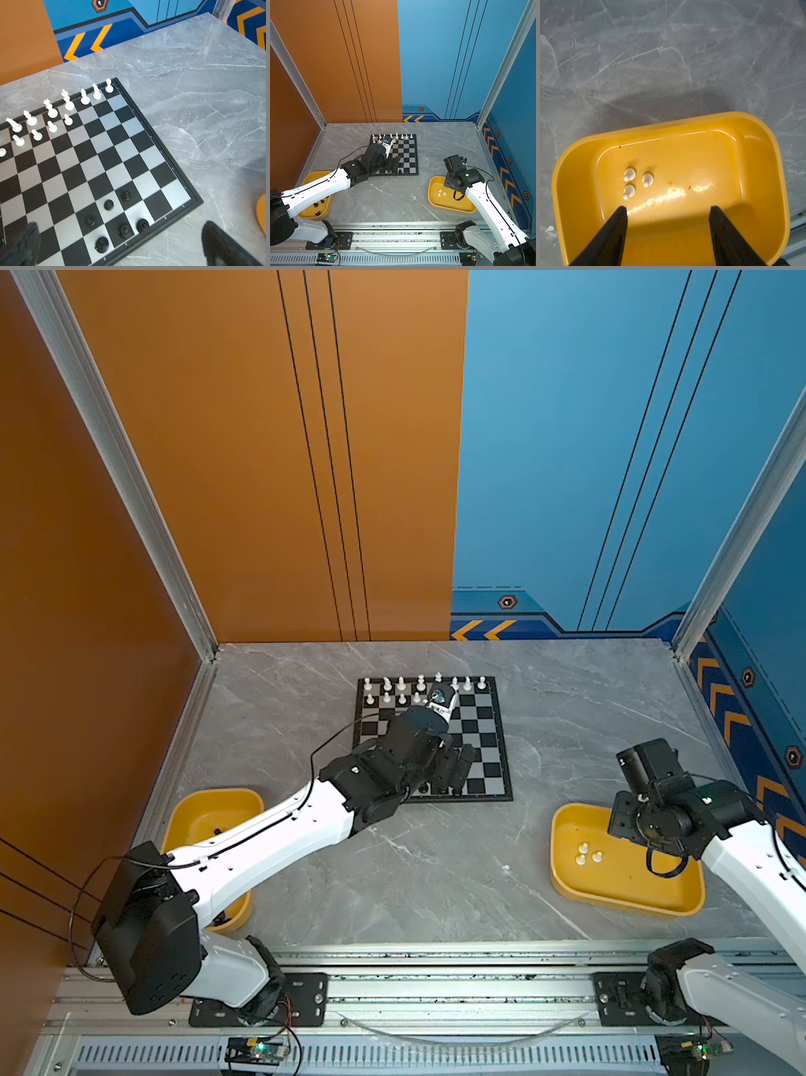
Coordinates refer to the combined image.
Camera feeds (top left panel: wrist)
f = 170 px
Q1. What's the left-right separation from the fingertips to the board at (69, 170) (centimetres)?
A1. 9.3 centimeters to the left

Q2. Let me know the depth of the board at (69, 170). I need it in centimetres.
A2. 30.9 centimeters

